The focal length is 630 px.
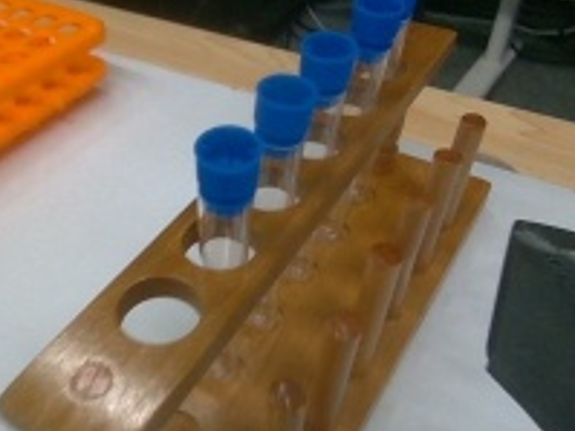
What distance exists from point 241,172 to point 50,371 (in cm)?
6.7

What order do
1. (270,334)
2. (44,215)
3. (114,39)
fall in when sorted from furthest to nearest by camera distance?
(114,39) → (44,215) → (270,334)

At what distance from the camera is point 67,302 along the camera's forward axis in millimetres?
269

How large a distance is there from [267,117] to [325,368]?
0.075 metres

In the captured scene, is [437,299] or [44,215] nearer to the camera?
[437,299]

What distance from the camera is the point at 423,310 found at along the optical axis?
0.861 feet

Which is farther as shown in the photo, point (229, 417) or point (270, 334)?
point (270, 334)

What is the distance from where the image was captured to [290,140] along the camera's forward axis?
17.5 centimetres

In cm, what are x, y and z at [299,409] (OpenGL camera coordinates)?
(0.2, -4.8, -15.9)

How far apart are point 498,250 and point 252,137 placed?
0.626 ft

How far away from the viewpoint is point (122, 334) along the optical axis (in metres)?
0.156

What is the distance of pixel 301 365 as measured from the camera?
238 millimetres

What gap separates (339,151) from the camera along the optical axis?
0.724 ft

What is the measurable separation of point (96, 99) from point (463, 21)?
173.3cm

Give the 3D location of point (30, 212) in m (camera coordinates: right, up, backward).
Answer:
(-0.134, 0.002, -0.312)

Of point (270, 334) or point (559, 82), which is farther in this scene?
point (559, 82)

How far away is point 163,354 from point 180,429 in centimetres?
7.3

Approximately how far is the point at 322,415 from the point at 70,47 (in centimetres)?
26.0

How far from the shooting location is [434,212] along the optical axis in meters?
0.253

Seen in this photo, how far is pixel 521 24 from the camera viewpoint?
1889 millimetres

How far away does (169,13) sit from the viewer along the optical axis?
5.445 feet

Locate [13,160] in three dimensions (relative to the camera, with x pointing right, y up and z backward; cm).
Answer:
(-15.9, 3.2, -34.4)

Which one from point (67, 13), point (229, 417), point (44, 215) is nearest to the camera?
point (229, 417)
